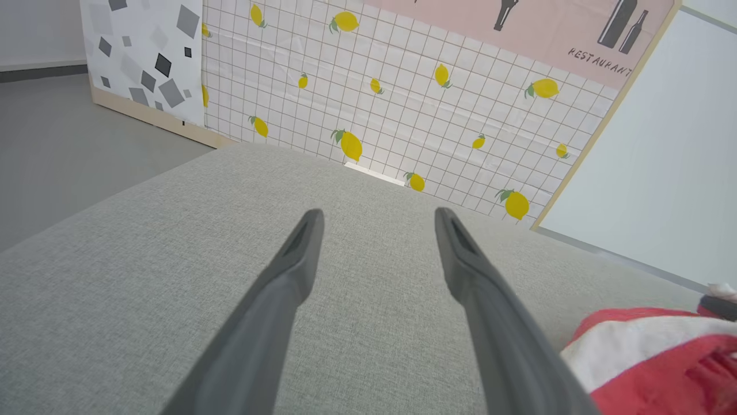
<question>What's farther from the viewpoint: the surface at (94, 180) or the surface at (404, 329)?</question>
<answer>surface at (94, 180)</answer>
<question>Does this frame include the lemon-patterned wall panel? Answer yes or no.</question>
<answer>Yes.</answer>
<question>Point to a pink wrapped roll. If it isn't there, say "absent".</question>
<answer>absent</answer>
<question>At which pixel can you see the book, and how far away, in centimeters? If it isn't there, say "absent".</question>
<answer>absent</answer>
